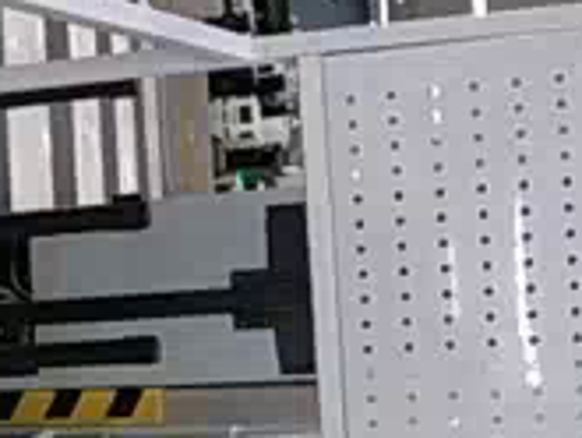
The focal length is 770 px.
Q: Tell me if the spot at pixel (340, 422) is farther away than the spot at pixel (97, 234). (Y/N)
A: N
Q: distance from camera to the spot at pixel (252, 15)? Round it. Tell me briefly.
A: Maybe 869 centimetres.
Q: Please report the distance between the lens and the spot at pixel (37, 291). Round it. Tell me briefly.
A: I'd estimate 220 centimetres.
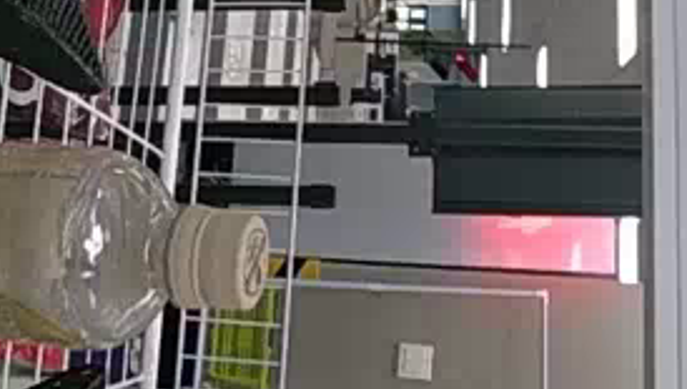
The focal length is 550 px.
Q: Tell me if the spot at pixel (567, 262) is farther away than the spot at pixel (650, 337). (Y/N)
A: Y
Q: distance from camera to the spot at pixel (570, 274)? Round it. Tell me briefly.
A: Maybe 197 centimetres.
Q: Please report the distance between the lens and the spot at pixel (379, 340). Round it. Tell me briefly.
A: I'd estimate 195 centimetres.
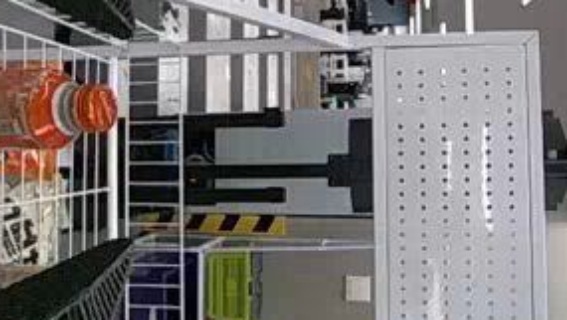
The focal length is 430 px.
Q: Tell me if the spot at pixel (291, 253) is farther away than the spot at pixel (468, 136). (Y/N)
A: Y
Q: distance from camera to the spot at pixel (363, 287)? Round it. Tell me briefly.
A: Maybe 214 centimetres.
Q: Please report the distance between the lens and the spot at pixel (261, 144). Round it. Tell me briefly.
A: I'd estimate 229 centimetres.
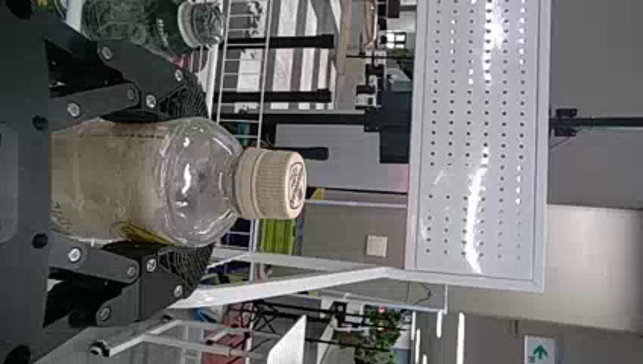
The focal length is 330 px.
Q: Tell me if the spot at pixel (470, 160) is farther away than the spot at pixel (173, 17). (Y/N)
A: Y
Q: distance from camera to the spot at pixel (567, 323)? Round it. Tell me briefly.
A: Maybe 185 centimetres.
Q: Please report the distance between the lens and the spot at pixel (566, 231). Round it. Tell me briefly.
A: I'd estimate 190 centimetres.
